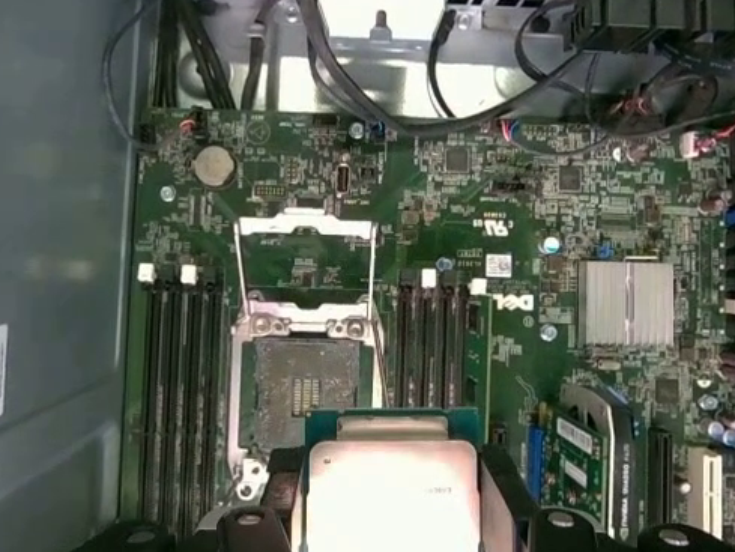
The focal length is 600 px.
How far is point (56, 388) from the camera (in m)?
0.231
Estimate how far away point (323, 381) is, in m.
0.294
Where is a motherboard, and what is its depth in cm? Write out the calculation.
Position in the image: (328, 260)
Edges: (129, 320), (723, 337)
Span in the image = √((723 − 129)² + (337 − 320)²) = 594 px
Physical span ≈ 30.0 cm
Distance = focal length × physical span / span in the image = 600 × 30.0 / 594 = 30.3 cm
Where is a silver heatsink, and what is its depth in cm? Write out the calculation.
Position in the image: (626, 298)
Edges: (579, 304), (674, 304)
Span in the image = 674 − 579 = 95 px
Physical span ≈ 4.6 cm
Distance = focal length × physical span / span in the image = 600 × 4.6 / 95 = 29.1 cm
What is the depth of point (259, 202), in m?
0.303
